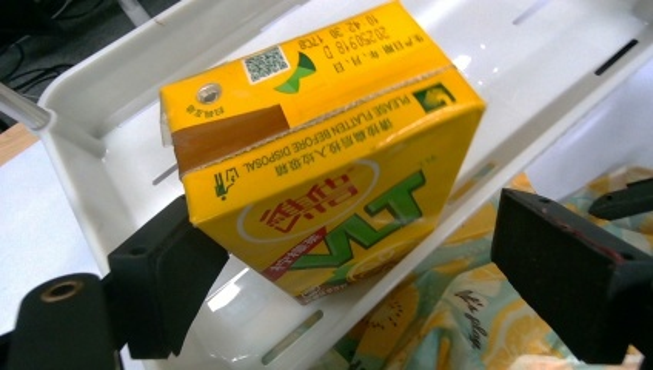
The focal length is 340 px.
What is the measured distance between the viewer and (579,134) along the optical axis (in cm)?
21.4

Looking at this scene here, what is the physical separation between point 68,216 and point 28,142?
107mm

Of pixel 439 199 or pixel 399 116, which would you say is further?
pixel 439 199

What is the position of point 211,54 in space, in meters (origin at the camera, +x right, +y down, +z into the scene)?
(-0.080, -0.091, 0.231)

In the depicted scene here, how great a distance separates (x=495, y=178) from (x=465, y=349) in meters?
0.066

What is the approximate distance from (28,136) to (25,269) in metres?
0.136

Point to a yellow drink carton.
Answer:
(324, 154)

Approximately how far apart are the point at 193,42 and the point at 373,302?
200 mm

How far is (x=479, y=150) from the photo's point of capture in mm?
180

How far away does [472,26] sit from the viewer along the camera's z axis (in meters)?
0.211

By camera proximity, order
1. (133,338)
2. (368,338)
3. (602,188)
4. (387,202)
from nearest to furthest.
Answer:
1. (133,338)
2. (387,202)
3. (368,338)
4. (602,188)

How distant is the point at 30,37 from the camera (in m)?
1.434

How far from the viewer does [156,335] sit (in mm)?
65

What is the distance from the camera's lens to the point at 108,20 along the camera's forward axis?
1.411 meters

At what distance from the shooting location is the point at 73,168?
0.171 meters

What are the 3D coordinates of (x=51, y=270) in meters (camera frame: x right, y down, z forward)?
(-0.187, 0.058, 0.226)

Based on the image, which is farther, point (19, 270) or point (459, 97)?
point (19, 270)

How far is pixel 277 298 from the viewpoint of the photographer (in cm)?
16.2
